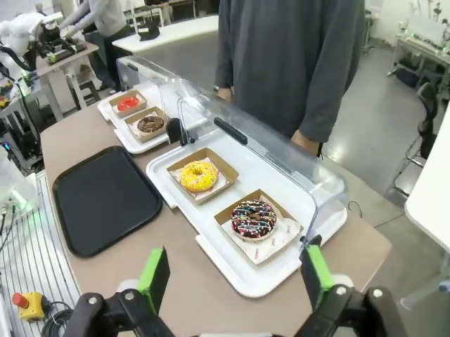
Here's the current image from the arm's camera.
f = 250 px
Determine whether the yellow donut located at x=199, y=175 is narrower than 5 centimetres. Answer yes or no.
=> no
